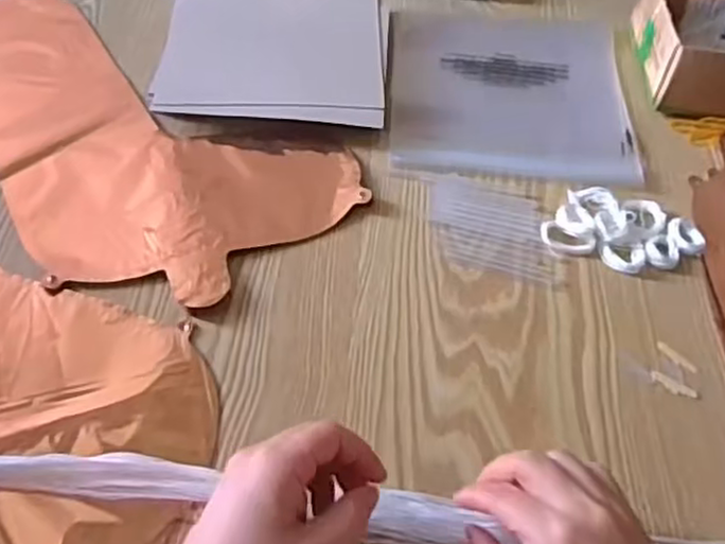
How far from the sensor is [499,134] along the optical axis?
61.3 centimetres

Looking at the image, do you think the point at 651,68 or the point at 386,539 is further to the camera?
the point at 651,68

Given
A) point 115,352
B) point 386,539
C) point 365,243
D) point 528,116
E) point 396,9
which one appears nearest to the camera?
point 386,539

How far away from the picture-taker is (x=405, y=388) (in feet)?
1.587

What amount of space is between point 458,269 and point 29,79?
1.332 feet

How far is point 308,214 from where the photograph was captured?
552mm

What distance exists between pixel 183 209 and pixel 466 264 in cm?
21.5

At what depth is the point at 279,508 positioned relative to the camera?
1.148 feet

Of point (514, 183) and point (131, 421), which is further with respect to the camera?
point (514, 183)

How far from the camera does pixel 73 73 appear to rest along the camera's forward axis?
24.30 inches

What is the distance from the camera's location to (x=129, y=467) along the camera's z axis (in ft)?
1.456

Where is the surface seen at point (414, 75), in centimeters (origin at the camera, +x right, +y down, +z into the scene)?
(4.7, -18.1, 64.3)

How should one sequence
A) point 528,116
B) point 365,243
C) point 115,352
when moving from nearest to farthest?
point 115,352 < point 365,243 < point 528,116

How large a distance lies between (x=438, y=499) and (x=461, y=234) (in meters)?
0.191

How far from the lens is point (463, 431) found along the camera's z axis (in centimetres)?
47.2

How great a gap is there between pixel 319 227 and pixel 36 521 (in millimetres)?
260

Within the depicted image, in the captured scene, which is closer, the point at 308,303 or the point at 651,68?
the point at 308,303

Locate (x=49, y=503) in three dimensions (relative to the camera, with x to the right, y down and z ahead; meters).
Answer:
(-0.180, 0.127, 0.430)

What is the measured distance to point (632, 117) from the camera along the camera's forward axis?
63.1cm

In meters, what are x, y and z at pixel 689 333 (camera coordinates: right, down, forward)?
(0.219, 0.036, 0.519)

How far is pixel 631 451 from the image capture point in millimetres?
475

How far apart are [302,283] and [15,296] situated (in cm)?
19.9

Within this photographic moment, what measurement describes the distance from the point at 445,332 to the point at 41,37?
1.520 feet
